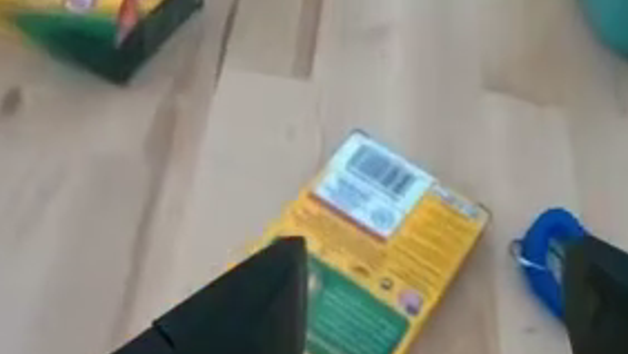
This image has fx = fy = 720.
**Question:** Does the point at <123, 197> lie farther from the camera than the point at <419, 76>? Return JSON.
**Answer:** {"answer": false}

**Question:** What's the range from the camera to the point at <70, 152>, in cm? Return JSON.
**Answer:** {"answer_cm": 31.0}

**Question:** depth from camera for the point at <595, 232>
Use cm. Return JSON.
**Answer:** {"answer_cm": 31.8}

